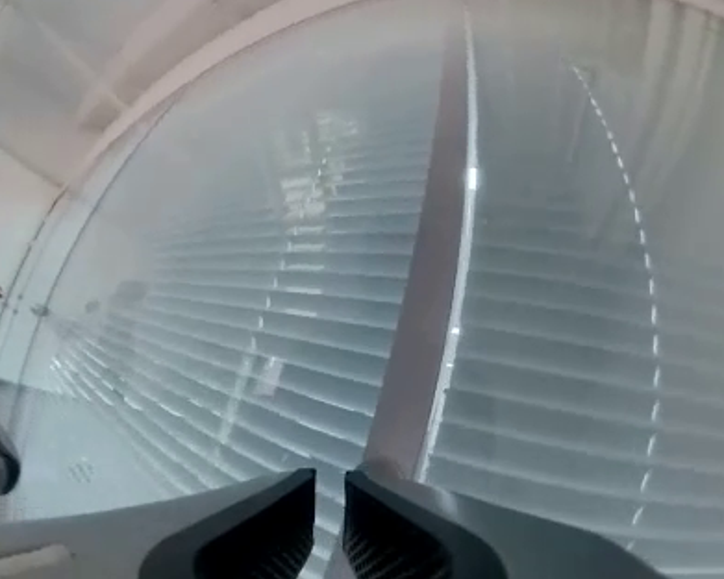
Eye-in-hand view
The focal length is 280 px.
Q: please estimate depth for pixel 450,134
Options: 27.2 cm | 46.6 cm | 79.9 cm | 137.0 cm
A: 27.2 cm
Q: Are the camera and pixel 567,263 separated by more than 41 cm?
Options: No | Yes
A: No
Q: Based on this photo, what's the distance between pixel 567,263 and pixel 230,100?
Options: 160.2 cm | 91.0 cm | 282.2 cm | 497.1 cm
A: 91.0 cm
